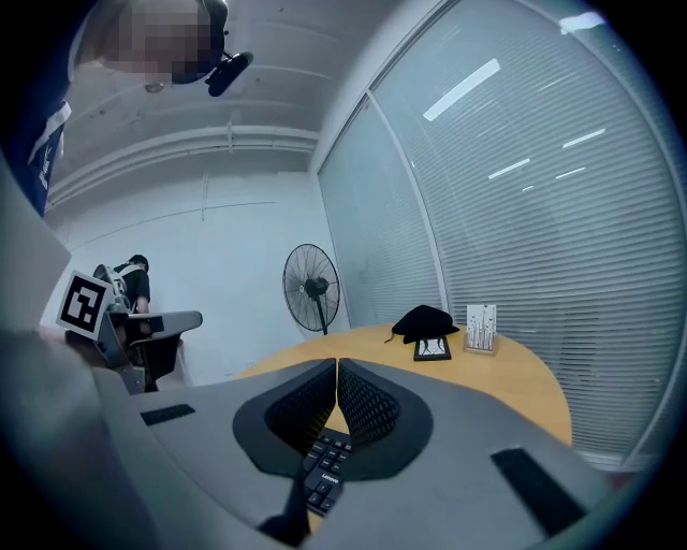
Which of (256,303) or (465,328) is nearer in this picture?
(465,328)

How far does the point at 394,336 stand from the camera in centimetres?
68.7

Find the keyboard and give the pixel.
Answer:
[321,472]

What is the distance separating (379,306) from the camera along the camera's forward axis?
1230 mm

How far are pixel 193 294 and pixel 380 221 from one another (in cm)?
180.6

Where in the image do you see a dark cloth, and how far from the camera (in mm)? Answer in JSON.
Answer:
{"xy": [424, 319], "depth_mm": 636}

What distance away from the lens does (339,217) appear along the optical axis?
5.013 feet

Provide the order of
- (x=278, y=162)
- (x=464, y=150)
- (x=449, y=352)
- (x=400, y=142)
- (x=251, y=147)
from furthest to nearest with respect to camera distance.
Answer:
(x=278, y=162) > (x=251, y=147) > (x=400, y=142) > (x=464, y=150) > (x=449, y=352)

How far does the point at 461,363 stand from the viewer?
14.10 inches

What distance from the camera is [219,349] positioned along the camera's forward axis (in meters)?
1.28

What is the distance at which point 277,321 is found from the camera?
5.131ft

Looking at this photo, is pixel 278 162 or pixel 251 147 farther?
pixel 278 162

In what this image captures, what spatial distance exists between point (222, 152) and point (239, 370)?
2.65m

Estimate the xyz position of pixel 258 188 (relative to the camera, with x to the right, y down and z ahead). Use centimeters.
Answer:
(-101.9, -105.9, 170.8)

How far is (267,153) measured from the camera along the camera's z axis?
1.84 metres

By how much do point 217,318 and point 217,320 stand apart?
0.02m

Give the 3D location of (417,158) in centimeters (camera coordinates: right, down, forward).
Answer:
(40.3, -63.3, 72.0)

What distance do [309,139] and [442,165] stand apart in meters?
1.77

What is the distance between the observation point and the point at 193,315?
0.18 meters
